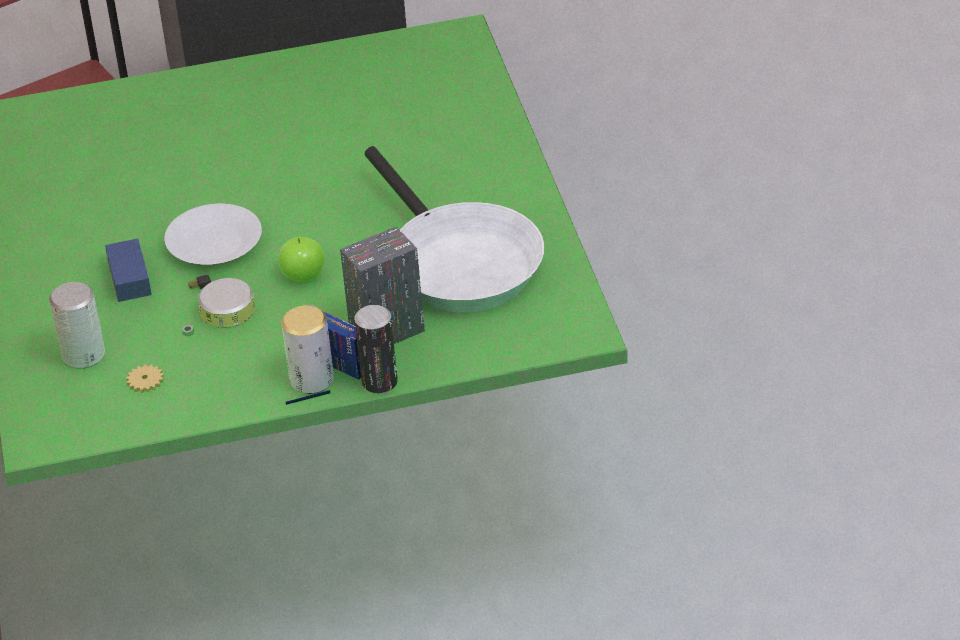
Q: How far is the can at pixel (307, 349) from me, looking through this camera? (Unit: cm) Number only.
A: 367
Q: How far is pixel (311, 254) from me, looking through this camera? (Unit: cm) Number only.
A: 389
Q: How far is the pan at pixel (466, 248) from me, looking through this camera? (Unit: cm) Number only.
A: 396
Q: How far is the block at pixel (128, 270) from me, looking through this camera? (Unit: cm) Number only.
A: 392
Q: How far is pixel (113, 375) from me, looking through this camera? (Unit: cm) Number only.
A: 379
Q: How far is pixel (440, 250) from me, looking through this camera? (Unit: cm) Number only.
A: 396
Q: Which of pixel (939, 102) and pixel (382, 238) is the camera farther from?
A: pixel (939, 102)
